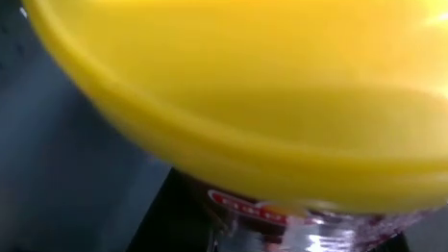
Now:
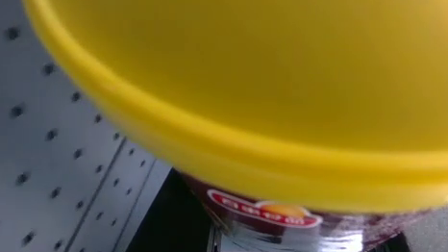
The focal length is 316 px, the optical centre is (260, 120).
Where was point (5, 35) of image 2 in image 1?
out of view
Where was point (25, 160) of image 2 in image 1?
out of view
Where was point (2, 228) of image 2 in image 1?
out of view
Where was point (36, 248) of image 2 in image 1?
out of view
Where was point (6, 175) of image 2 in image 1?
out of view
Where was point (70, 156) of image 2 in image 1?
out of view
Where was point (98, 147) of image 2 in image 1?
out of view
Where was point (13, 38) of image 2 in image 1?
out of view
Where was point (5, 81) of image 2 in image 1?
out of view
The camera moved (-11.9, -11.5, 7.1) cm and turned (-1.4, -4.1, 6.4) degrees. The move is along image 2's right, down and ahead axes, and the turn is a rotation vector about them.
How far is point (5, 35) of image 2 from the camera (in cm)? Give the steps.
Match in image 1: out of view, so can't triangulate
Depth by eye ≈ 13.6 cm
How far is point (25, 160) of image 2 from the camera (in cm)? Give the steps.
Match in image 1: out of view, so can't triangulate
Depth by eye ≈ 15.7 cm
